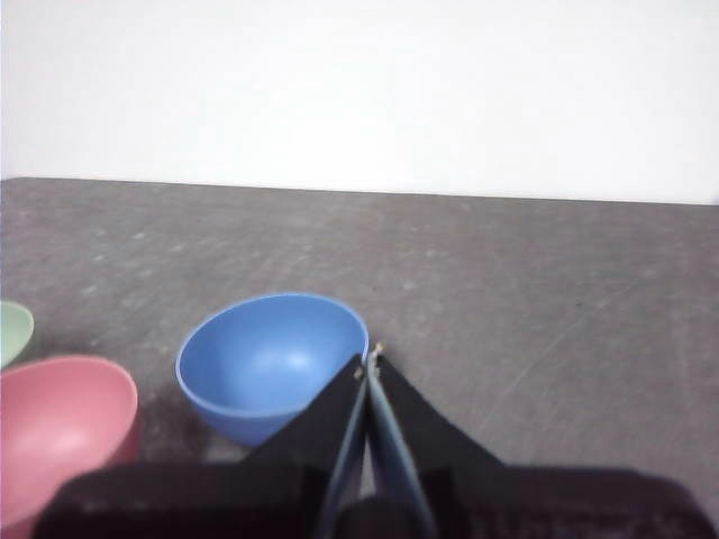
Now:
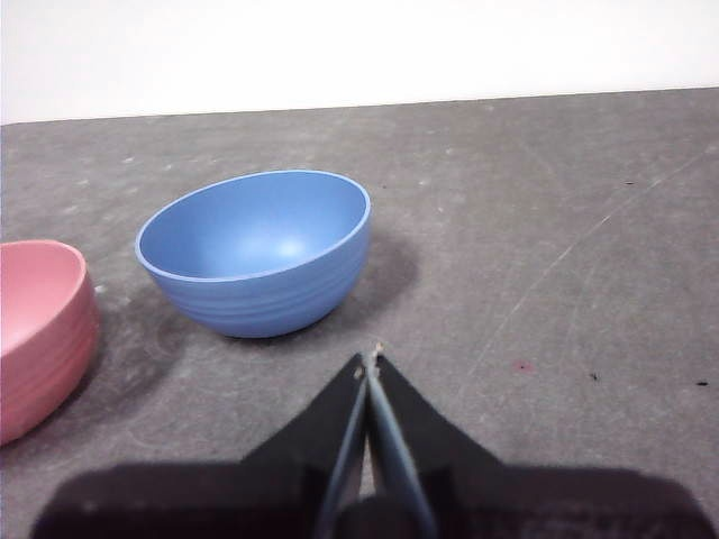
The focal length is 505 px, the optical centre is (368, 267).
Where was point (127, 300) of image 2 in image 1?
[153, 396]
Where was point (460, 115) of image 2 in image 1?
[440, 211]
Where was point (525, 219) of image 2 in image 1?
[492, 335]
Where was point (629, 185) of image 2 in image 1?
[579, 306]
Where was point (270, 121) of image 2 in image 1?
[269, 201]
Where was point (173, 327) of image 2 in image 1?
[195, 427]
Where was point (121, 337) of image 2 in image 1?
[151, 435]
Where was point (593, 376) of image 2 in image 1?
hidden
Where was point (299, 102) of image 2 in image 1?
[296, 183]
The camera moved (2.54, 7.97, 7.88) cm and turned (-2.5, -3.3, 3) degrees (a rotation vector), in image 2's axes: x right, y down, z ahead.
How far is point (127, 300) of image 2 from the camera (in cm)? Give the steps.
Match in image 1: (153, 396)
Lens distortion: small
Without the rotation = (153, 396) rotated by (2.5, 3.3, -3) degrees = (195, 380)
Parallax in y = 380 − 300 = 80 px
Pixels from centre = 380 − 267 = 113 px
Depth = (focal length × move down − pixels from centre × move ahead) / parallax = (505 × 7.97 − 113 × 7.88) / 80 = (4024.85 − 890.44) / 80 = 3134.41 / 80 = 39.2 cm
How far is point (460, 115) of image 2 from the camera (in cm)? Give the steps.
Match in image 1: (440, 211)
Lens distortion: small
Without the rotation = (440, 211) rotated by (2.5, 3.3, -3) degrees = (467, 183)
Parallax in y = 183 − 115 = 68 px
Pixels from centre = 183 − 267 = -84 px
Depth = (focal length × move down − pixels from centre × move ahead) / parallax = (505 × 7.97 − (-84) × 7.88) / 68 = (4024.85 − (-661.92)) / 68 = 4686.77 / 68 = 68.9 cm
